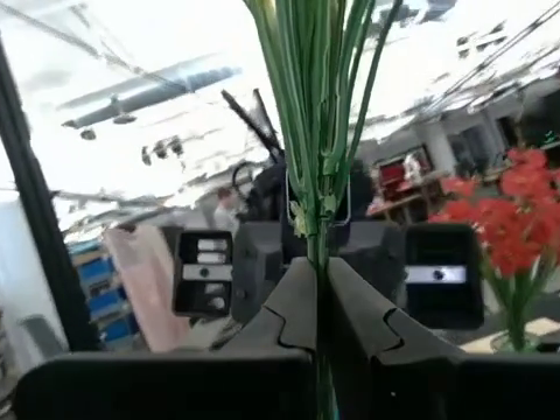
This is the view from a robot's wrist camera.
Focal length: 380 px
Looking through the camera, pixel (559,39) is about 4.39m away.
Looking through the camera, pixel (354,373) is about 0.07m away.
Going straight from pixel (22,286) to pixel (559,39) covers 6.35m.
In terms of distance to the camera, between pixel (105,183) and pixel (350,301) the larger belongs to pixel (105,183).
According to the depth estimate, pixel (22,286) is 3.44m from the camera.
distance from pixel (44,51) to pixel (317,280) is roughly 3.97m
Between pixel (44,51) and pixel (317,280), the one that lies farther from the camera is pixel (44,51).
